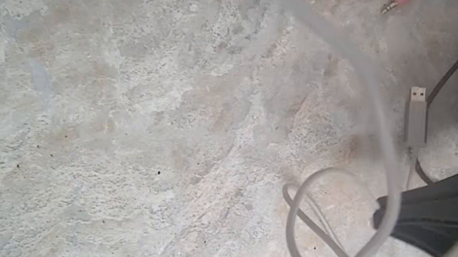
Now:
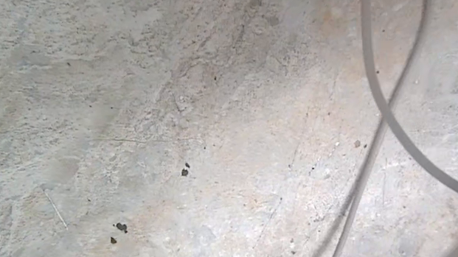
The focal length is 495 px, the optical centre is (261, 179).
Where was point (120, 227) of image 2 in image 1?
out of view
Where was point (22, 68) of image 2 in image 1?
[69, 221]
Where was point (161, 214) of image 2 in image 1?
out of view
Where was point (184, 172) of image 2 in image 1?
out of view
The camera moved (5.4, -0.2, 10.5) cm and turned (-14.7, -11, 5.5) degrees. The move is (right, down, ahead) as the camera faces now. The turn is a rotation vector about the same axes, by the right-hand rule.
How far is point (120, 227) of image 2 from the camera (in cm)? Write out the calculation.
In image 1: out of view, so can't triangulate
Depth ≈ 27.7 cm
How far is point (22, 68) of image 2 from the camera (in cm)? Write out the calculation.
In image 1: (69, 221)
Lens distortion: small, but non-square pixels can throw off triangulation
Depth ≈ 24.4 cm
